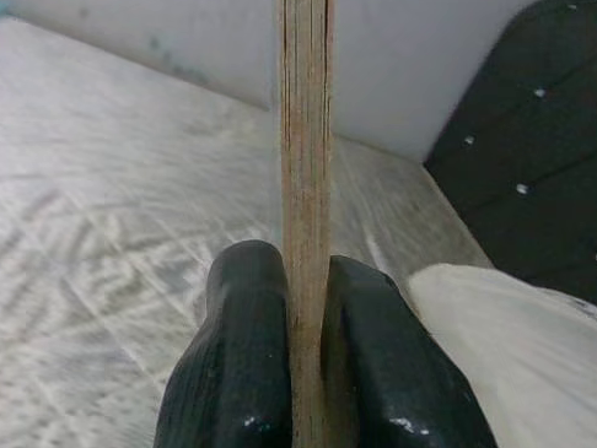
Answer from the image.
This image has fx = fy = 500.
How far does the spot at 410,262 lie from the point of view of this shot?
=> 97.2 cm
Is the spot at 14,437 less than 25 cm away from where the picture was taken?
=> No
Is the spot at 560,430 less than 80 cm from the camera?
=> Yes
